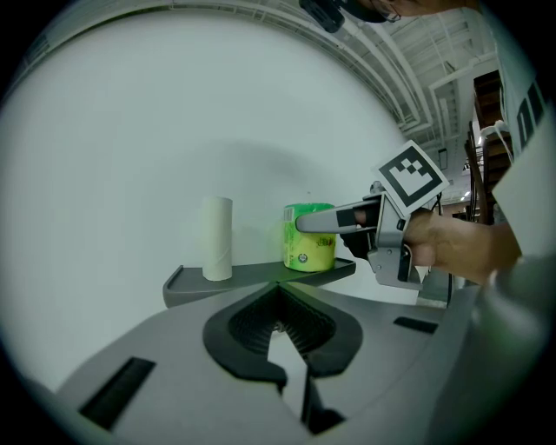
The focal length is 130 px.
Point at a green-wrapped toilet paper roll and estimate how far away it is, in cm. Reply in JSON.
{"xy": [307, 252], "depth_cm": 18.6}
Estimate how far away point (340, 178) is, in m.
0.343
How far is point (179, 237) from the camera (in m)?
0.177
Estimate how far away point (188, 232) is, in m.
0.183
